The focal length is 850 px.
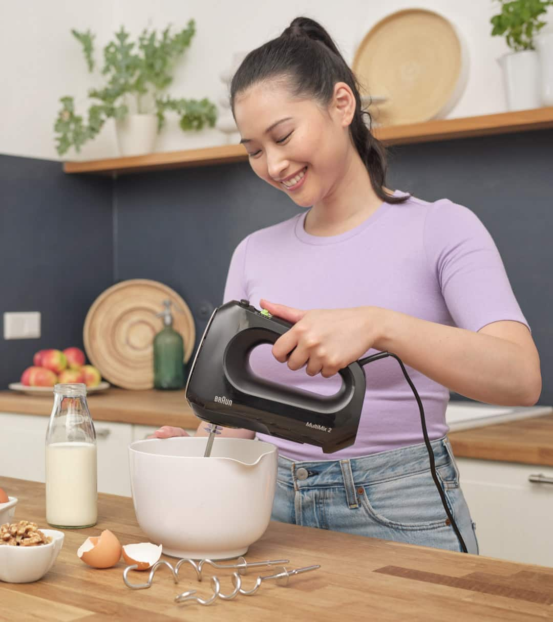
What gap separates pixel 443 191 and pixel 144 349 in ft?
3.75

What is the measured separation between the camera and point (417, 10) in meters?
2.42

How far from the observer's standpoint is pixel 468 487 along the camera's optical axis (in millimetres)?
1797

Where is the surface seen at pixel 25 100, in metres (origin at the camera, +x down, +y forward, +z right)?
(-0.71, 2.87, -0.84)

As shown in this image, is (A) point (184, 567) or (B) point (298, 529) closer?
(A) point (184, 567)

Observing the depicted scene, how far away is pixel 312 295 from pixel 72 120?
1772 mm

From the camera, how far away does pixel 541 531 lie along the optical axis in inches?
67.5

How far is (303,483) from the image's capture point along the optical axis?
4.21 feet

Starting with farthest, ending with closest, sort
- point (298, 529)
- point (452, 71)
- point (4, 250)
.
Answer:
point (4, 250)
point (452, 71)
point (298, 529)

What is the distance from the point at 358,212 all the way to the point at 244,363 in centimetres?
48

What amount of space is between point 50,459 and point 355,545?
42cm

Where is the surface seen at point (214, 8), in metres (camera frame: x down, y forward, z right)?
(-1.03, 2.91, -0.21)

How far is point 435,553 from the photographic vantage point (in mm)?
1022

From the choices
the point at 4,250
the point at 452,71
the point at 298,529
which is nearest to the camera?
the point at 298,529

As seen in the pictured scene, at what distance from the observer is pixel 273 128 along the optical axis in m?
1.26

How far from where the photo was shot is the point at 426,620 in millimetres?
785

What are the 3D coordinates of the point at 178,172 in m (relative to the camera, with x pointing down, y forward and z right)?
(-0.49, 3.02, -0.35)

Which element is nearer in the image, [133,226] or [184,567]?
[184,567]

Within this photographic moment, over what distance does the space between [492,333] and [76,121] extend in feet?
6.84

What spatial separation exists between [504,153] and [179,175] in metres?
1.18

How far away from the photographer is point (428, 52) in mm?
2393

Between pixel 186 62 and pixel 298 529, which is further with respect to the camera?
pixel 186 62

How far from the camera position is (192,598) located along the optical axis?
0.83 metres
